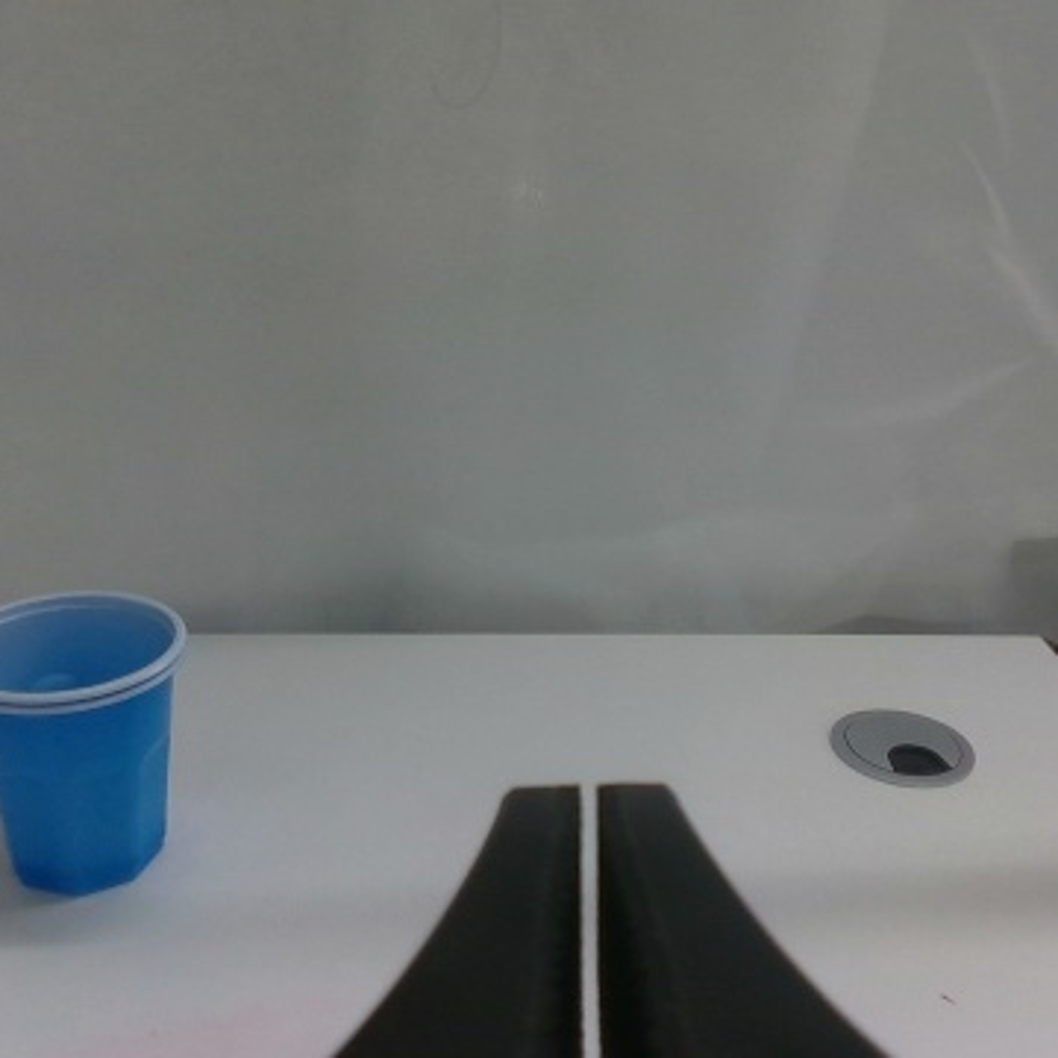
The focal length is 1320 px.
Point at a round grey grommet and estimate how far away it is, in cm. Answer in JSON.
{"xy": [900, 747], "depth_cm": 53.7}
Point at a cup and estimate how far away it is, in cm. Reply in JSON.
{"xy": [57, 665], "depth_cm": 44.5}
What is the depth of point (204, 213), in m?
0.547
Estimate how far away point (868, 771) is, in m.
0.518
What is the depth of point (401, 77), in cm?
53.7
